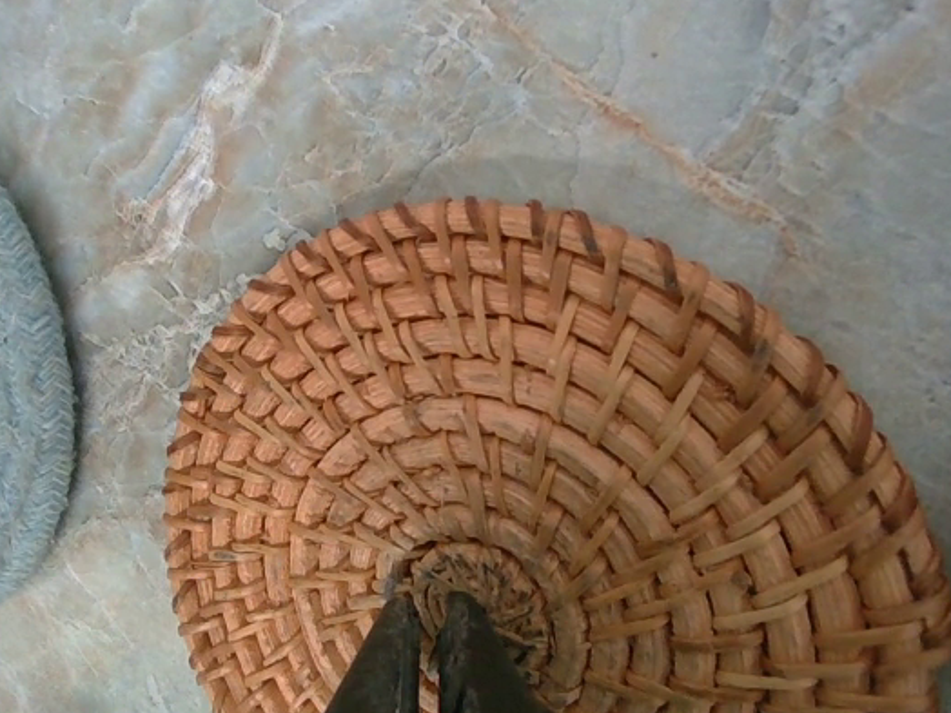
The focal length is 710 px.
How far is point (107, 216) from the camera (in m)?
0.122
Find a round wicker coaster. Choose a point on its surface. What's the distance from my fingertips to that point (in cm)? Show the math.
Where the fingertips would meet: at (430, 634), depth ≈ 9.5 cm
Round wicker coaster: at (519, 409), depth ≈ 8.7 cm
Forward = object depth − fingertip depth = 8.7 − 9.5 = -0.8 cm
Right of the fingertips ≈ 1.1 cm
Down from the fingertips ≈ -3.1 cm
Straight-line distance = √(forward² + right² + down²) = √((-0.8)² + 1.1² + (-3.1)²) = 3.4 cm
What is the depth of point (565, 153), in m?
0.086
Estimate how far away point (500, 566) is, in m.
0.091
